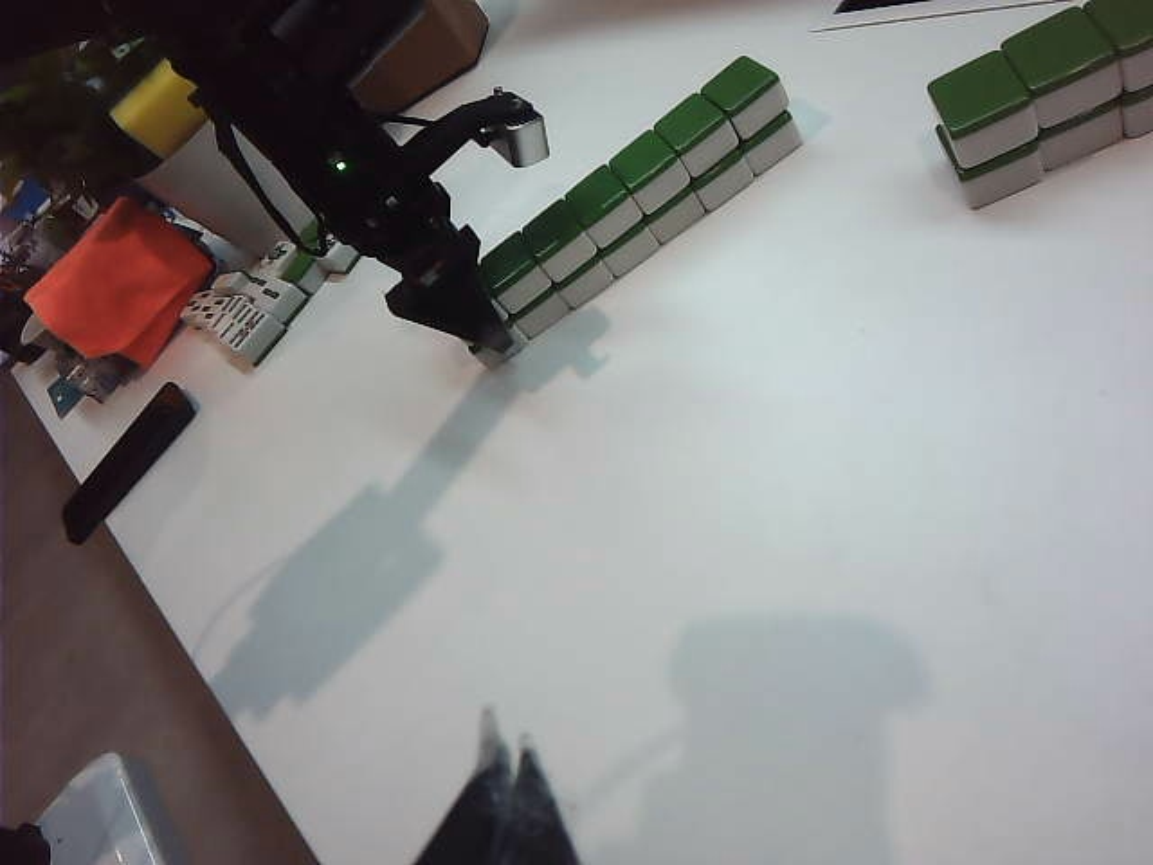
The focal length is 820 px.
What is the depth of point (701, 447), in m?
0.384
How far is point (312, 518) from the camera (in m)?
0.535
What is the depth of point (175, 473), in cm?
69.3
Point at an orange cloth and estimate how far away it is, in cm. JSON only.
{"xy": [119, 280], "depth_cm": 84.5}
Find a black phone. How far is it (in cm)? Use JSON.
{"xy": [127, 460], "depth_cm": 73.8}
